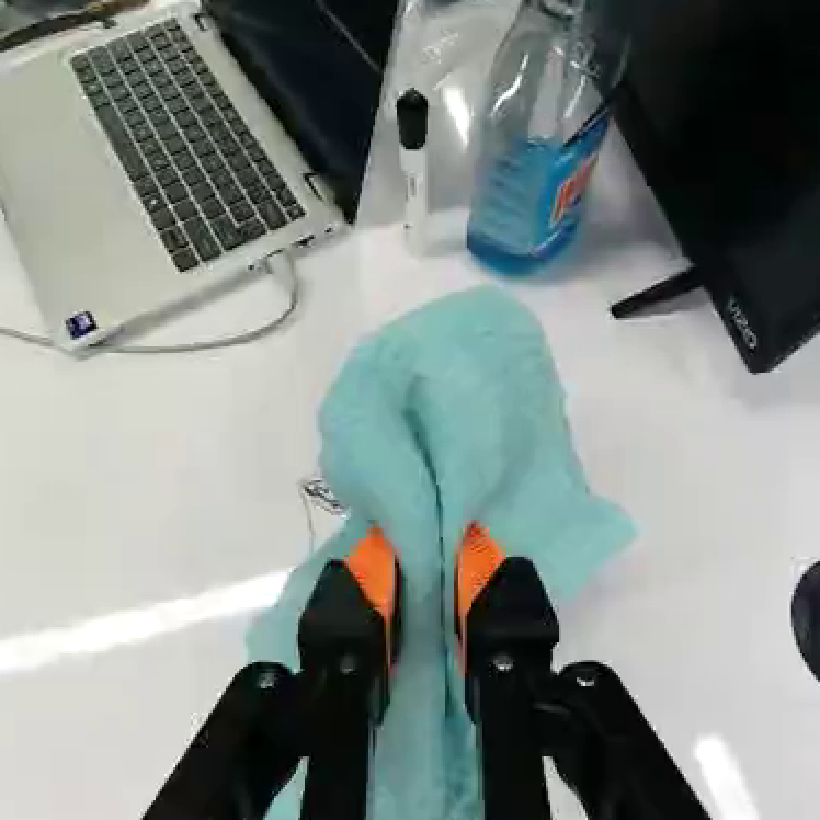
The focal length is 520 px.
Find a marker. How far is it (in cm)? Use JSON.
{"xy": [413, 108], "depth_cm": 29.0}
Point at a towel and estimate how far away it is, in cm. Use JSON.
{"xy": [441, 419], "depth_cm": 15.4}
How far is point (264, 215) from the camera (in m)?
0.391
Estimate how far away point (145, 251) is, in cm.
38.2
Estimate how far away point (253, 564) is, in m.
0.314
